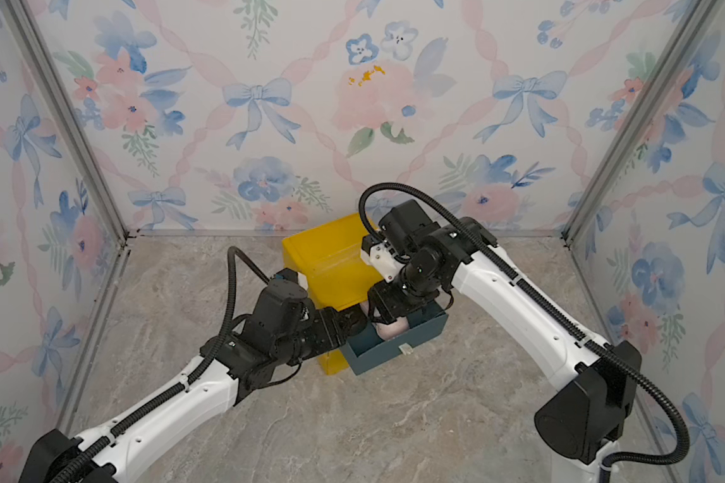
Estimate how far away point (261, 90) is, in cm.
98.3
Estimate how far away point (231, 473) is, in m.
0.860
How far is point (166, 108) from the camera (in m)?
1.005
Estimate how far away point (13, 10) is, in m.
0.814
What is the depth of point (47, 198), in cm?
95.1
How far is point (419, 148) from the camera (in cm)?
108.2
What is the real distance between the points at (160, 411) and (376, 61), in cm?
77.6
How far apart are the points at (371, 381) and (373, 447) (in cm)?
13.6
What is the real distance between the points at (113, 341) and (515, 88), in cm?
101.2
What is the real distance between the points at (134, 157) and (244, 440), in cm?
68.8
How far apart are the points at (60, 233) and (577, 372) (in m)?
0.985
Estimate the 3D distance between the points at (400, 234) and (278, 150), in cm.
51.2
